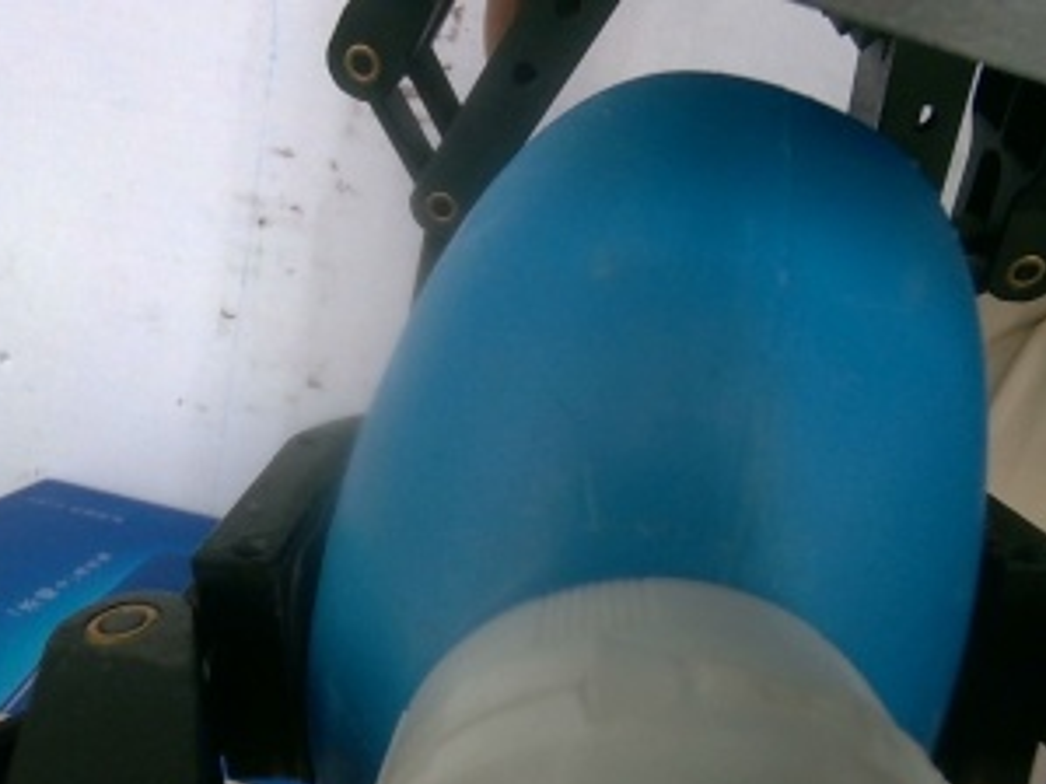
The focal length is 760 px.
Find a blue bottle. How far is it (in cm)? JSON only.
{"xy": [680, 404], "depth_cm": 6.8}
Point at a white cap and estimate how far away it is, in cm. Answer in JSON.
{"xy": [645, 708], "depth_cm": 5.1}
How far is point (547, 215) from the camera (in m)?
0.07
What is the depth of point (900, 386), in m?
0.07
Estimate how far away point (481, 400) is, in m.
0.07
